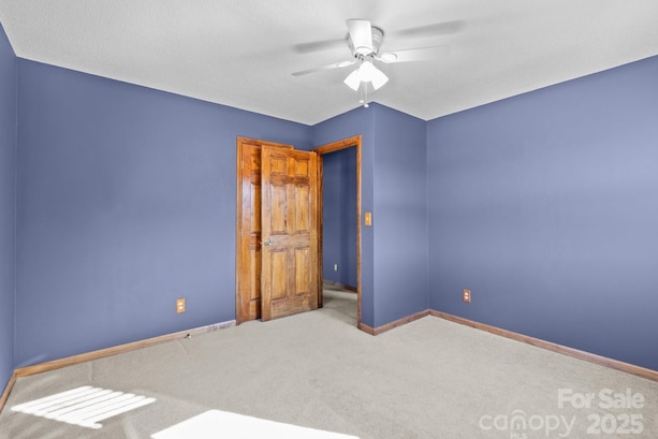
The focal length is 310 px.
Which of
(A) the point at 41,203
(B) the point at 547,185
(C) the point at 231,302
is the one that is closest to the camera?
(A) the point at 41,203

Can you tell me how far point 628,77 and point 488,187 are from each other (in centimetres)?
138

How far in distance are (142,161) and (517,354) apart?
398cm

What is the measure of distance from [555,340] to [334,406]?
2.27 metres

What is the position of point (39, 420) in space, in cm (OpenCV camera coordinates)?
(-179, 124, 188)

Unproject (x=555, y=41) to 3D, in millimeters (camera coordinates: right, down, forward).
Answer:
(1640, -1291, 2288)

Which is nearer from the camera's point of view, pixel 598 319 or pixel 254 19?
pixel 254 19

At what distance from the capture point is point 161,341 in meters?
3.04

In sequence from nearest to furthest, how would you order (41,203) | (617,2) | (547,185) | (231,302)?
(617,2) → (41,203) → (547,185) → (231,302)

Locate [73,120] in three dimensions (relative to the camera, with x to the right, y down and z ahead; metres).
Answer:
(-2.21, -0.85, 2.67)

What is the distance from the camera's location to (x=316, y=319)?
3807 millimetres

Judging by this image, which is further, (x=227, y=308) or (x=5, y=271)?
(x=227, y=308)

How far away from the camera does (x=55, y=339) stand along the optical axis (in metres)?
2.54

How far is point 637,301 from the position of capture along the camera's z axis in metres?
2.52

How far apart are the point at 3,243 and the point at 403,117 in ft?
12.5

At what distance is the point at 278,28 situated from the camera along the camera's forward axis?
6.90 feet

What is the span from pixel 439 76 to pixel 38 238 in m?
3.68

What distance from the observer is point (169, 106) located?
3164 mm

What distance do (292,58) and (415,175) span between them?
2128 millimetres

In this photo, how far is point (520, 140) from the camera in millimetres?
3228

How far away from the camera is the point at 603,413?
2015 mm

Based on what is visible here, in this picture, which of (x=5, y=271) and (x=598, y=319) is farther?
(x=598, y=319)

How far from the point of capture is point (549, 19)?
80.5 inches
